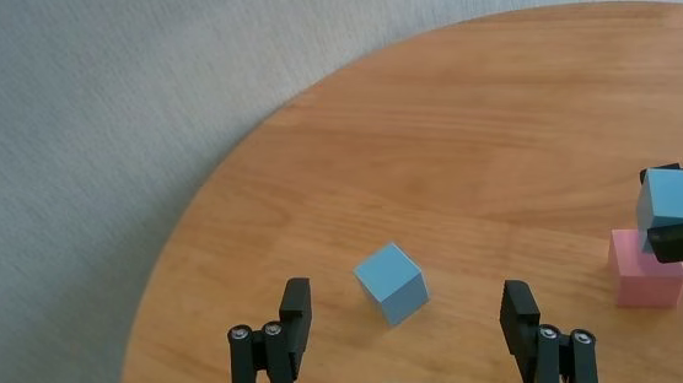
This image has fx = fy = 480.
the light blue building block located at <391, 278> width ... 0.032 m
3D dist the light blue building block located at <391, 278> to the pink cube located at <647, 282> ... 0.135 m
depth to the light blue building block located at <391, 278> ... 0.278 m
